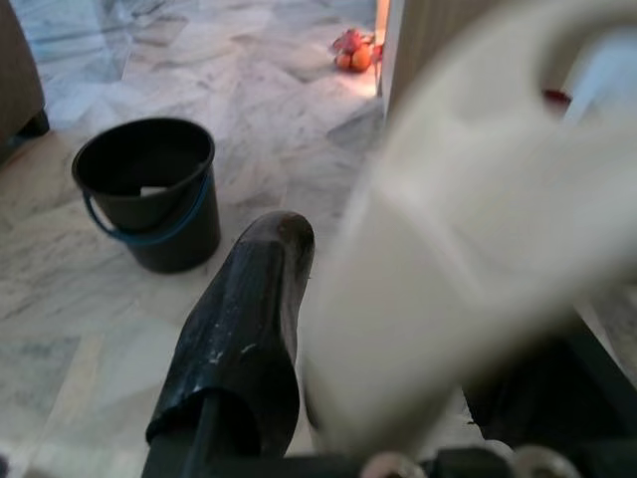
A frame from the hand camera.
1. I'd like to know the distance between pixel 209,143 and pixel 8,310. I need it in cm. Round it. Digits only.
60
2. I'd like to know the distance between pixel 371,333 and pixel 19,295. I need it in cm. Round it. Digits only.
111
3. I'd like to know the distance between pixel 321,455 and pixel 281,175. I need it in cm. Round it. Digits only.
119
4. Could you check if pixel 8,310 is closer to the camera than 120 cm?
Yes
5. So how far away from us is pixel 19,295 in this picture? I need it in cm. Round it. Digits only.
94
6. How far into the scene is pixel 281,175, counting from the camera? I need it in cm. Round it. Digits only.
123
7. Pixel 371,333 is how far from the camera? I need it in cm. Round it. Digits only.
10
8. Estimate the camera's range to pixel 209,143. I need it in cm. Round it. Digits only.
87
